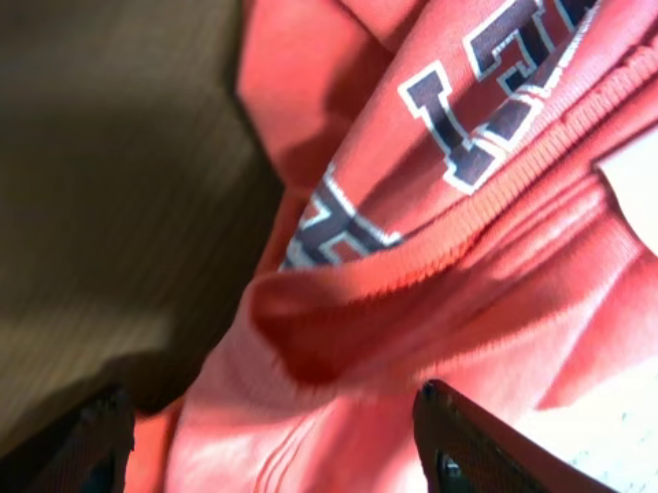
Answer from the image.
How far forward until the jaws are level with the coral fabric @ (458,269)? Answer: 3.1 cm or so.
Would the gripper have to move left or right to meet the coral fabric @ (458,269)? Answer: Looks like right.
